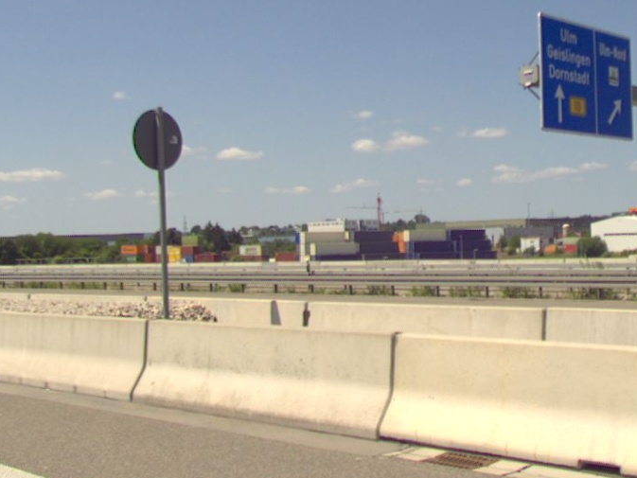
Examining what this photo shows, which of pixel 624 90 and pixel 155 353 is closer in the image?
pixel 155 353

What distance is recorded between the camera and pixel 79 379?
10.8 meters

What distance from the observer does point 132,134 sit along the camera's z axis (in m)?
11.8

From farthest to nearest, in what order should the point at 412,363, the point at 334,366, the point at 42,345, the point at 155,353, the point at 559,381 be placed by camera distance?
1. the point at 42,345
2. the point at 155,353
3. the point at 334,366
4. the point at 412,363
5. the point at 559,381

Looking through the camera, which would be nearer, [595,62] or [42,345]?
[42,345]

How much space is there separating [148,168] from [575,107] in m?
24.2

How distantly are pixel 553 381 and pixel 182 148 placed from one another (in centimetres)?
707

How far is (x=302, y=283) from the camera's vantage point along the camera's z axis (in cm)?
3519

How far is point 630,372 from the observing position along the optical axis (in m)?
6.16

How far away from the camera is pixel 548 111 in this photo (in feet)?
105

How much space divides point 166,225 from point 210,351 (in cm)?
303

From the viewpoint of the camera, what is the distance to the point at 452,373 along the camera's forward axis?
7211mm

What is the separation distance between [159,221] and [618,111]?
27.4 metres

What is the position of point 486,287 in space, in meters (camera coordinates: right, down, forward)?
(5.30, 1.47, 29.13)

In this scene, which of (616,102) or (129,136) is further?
(616,102)

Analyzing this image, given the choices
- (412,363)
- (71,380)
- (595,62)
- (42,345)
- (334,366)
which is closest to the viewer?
(412,363)

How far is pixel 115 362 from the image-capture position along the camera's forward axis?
1055 cm

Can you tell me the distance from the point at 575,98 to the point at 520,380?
28.1 meters

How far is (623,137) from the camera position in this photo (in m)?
35.3

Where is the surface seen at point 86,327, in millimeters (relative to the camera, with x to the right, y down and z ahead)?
(-2617, 987, 11019)

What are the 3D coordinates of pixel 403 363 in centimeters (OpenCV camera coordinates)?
(70, 98, 758)

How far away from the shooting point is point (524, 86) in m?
32.3

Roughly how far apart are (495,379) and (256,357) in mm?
2745
